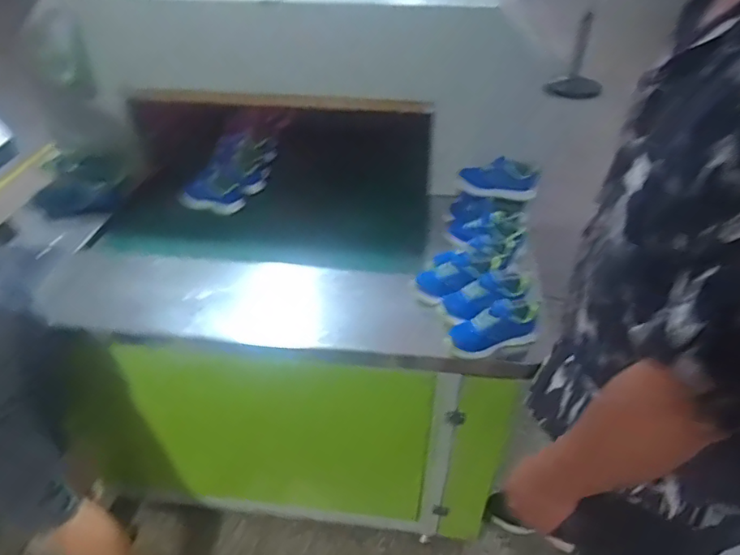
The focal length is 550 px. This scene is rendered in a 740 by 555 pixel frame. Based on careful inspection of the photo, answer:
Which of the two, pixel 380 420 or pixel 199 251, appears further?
pixel 199 251

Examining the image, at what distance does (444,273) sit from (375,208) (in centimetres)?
45.0

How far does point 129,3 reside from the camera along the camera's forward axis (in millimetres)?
1321

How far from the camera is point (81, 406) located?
3.798 feet

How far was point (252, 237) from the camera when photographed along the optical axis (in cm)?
148.6

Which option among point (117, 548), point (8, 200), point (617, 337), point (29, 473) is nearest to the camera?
point (617, 337)

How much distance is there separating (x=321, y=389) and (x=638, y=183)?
2.789 ft

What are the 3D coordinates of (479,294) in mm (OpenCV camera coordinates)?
(205, 33, 1035)

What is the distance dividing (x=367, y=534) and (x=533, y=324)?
803mm

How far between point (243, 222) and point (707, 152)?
1.179 m

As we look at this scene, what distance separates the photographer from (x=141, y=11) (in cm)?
132.8

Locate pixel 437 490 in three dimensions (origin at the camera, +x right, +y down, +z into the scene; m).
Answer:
(0.161, 0.506, 1.317)

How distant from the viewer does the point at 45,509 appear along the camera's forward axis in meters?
0.951

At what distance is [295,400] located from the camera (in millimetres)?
1234

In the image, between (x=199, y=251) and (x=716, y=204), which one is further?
(x=199, y=251)

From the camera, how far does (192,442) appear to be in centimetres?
127.6

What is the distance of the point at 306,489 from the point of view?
135.4 cm

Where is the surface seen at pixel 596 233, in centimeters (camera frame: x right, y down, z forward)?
(26.9, -5.2, 65.6)

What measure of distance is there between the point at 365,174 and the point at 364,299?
0.458 m

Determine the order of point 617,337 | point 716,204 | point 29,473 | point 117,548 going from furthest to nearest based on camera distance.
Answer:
1. point 117,548
2. point 29,473
3. point 617,337
4. point 716,204

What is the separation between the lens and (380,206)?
147.0 cm

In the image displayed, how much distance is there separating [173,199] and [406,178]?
586 millimetres

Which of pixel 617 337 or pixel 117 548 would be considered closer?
pixel 617 337
